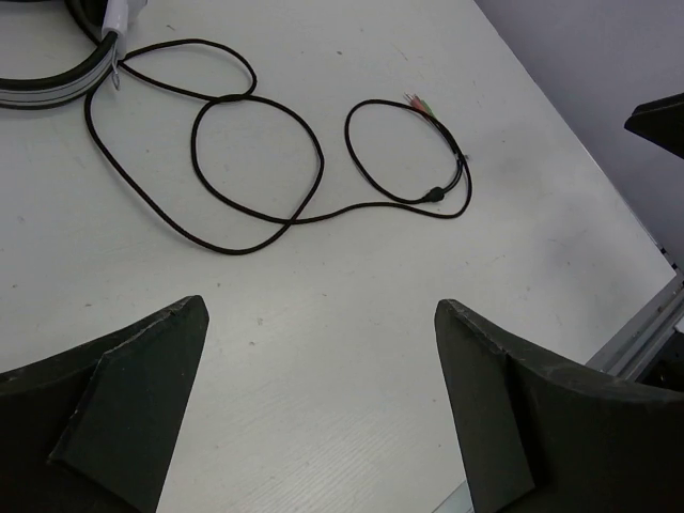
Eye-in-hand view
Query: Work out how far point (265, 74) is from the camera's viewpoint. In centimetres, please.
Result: approximately 46.8cm
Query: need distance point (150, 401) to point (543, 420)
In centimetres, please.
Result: approximately 9.1cm
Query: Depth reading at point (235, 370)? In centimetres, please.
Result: approximately 32.5cm
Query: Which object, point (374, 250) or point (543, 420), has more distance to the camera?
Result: point (374, 250)
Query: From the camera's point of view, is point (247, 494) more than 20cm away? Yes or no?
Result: yes
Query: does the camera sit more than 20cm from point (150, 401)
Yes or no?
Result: no
